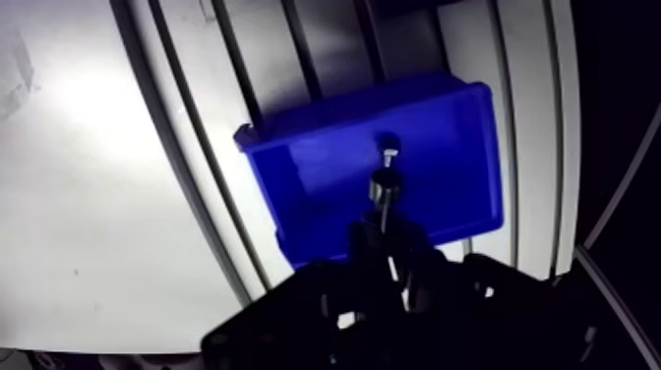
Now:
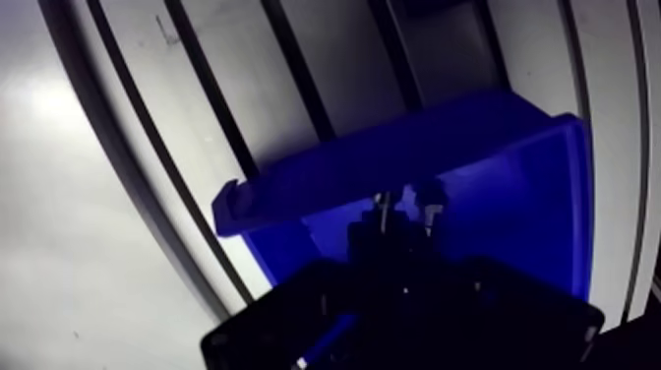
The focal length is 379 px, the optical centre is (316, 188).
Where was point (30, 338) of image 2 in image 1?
[25, 281]
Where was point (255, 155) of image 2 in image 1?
[262, 110]
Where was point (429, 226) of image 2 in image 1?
[387, 166]
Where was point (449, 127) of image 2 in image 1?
[402, 91]
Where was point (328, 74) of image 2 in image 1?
[321, 53]
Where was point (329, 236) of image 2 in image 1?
[311, 174]
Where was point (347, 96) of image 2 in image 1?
[334, 70]
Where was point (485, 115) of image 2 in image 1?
[427, 84]
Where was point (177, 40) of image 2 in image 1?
[213, 18]
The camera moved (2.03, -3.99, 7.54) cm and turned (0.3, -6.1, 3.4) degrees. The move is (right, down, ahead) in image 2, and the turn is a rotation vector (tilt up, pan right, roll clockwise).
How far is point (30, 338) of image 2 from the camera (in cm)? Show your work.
Same point in image 1: (25, 281)
Lens distortion: too large to triangulate
Depth ≈ 34.8 cm
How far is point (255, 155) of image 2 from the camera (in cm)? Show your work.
Same point in image 1: (262, 110)
Lens distortion: small
Corrected for the turn = (262, 110) rotated by (-0.3, 6.1, -3.4) degrees = (298, 115)
Disparity in x = 298 − 255 = 43 px
Pixels from centre = 298 − 316 = -18 px
Depth = (focal length × move right − pixels from centre × move ahead) ÷ disparity = (379 × 2.03 − (-18) × 7.54) ÷ 43 = (769.37 − (-135.72)) ÷ 43 = 905.09 ÷ 43 = 21.0 cm
